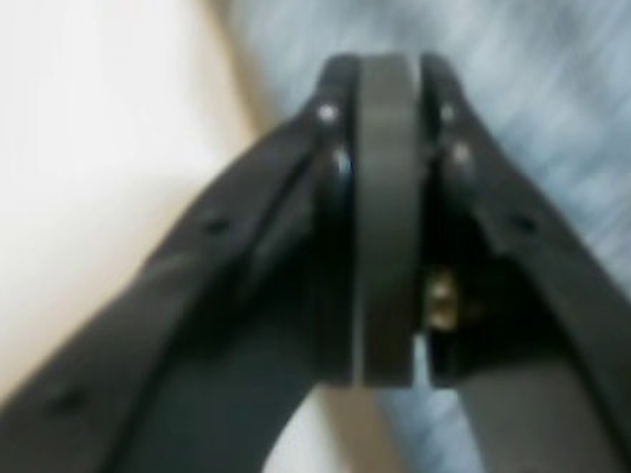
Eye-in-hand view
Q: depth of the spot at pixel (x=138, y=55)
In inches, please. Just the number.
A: 7.1
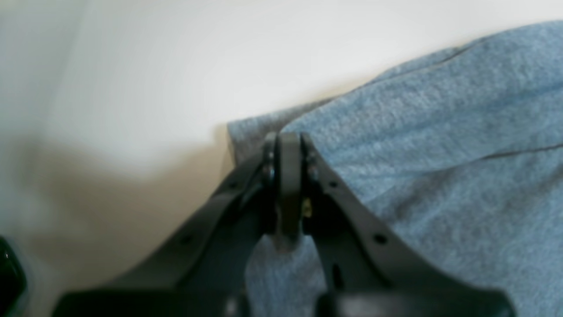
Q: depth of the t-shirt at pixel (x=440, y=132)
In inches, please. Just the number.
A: 6.5
